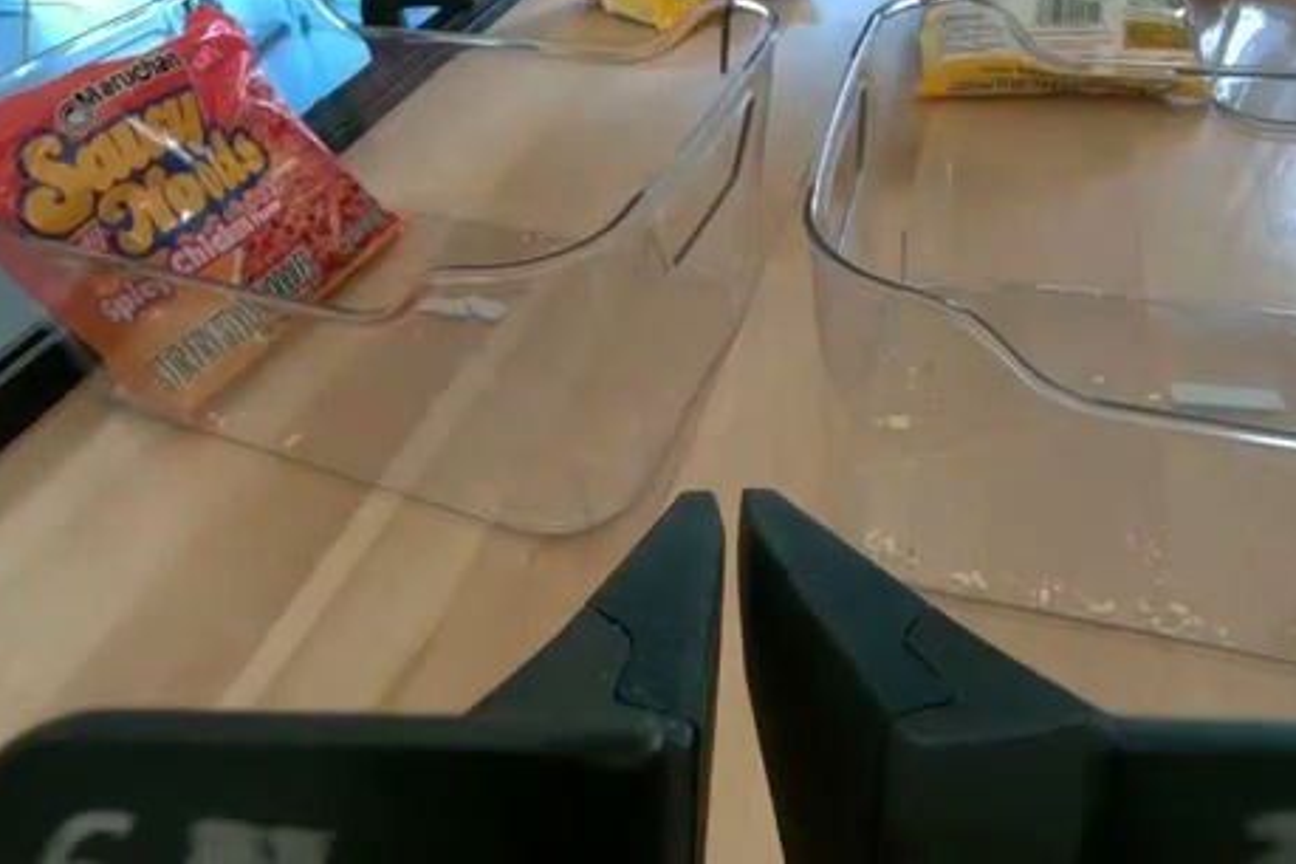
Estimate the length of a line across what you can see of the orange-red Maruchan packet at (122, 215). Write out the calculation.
True span ≈ 11.5 cm
Opposite edges: (30, 292), (272, 92)
Span in the image = √((272 - 30)² + (292 - 92)²) = 314 px
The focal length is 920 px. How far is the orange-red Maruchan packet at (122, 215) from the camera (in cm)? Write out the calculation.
Depth = focal length · true span / span in the image = 920 · 11.5 / 314 = 33.7 cm
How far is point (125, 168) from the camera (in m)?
0.312
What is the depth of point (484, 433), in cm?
31.1
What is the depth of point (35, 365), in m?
0.340
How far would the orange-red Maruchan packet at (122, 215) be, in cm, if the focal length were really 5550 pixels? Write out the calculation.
Depth = focal length · true span / span in the image = 5550 · 11.5 / 314 = 203.3 cm
